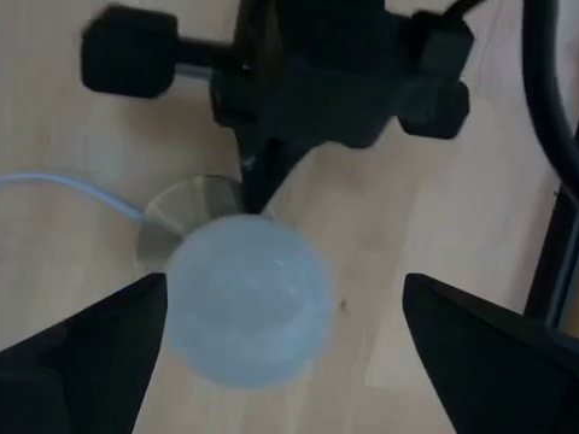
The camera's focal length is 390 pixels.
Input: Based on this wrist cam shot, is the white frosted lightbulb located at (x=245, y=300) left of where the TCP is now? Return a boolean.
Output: True
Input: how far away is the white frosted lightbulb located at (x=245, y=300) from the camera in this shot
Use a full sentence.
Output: The white frosted lightbulb located at (x=245, y=300) has a depth from the camera of 13.1 centimetres.
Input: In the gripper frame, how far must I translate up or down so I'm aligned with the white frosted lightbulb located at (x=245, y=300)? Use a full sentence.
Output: In the wrist camera image, the vertical offset of the white frosted lightbulb located at (x=245, y=300) from the gripper's pointing line is 1.6 centimetres down.
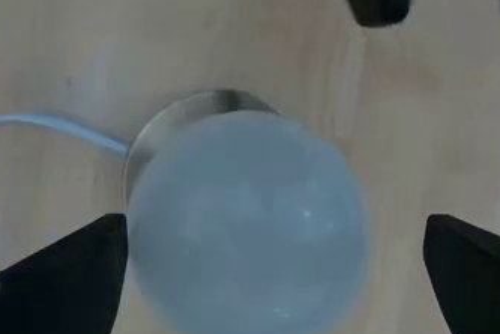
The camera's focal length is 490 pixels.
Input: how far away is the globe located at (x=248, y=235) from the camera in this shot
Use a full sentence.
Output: The globe located at (x=248, y=235) has a depth from the camera of 11.0 centimetres.
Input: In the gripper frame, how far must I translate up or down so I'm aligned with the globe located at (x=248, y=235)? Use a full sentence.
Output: In the wrist camera image, the vertical offset of the globe located at (x=248, y=235) from the gripper's pointing line is 0.2 centimetres down.
